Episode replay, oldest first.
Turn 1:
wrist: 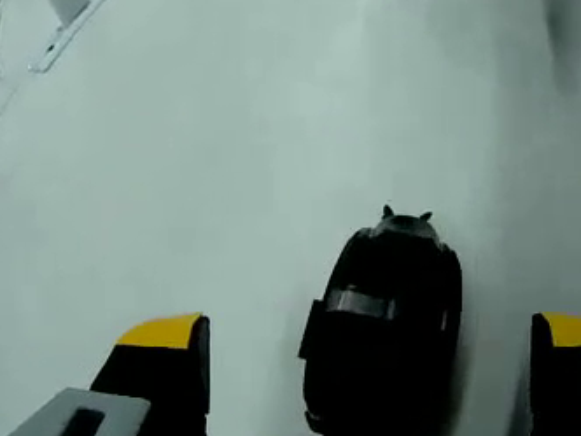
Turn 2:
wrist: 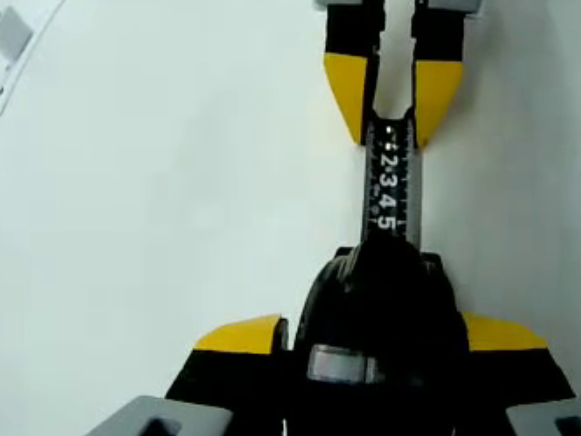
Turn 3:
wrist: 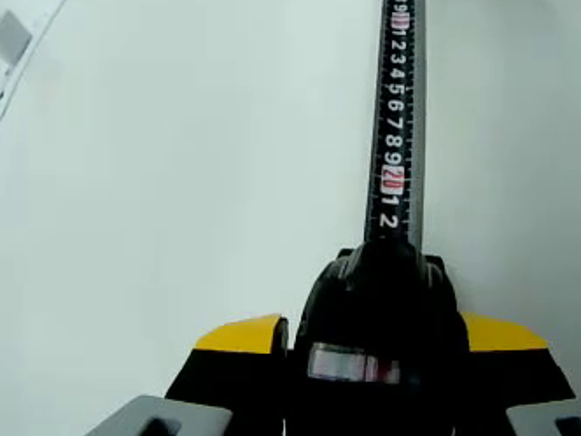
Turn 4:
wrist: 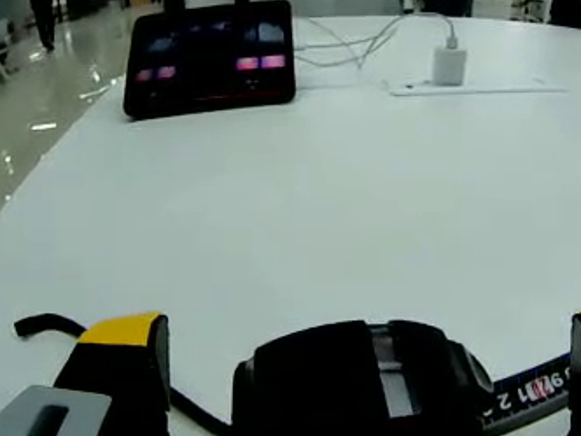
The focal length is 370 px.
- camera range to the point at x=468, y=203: 26.9 cm
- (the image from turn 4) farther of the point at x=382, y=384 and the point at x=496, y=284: the point at x=496, y=284
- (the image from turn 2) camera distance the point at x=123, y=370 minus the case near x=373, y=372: 10.5 cm
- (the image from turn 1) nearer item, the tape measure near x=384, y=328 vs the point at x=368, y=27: the tape measure near x=384, y=328
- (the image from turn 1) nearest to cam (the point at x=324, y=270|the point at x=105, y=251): the point at x=324, y=270
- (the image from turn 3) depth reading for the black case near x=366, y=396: 8.5 cm
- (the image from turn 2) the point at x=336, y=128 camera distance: 19.6 cm
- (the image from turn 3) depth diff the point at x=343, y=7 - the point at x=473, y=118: 3.9 cm
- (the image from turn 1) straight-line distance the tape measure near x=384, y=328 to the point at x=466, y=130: 16.7 cm
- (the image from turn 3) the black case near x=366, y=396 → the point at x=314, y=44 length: 20.2 cm
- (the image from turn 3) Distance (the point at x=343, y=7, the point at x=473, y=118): 11.7 cm
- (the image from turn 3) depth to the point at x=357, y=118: 19.4 cm
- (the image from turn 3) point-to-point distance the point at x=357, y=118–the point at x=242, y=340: 13.8 cm
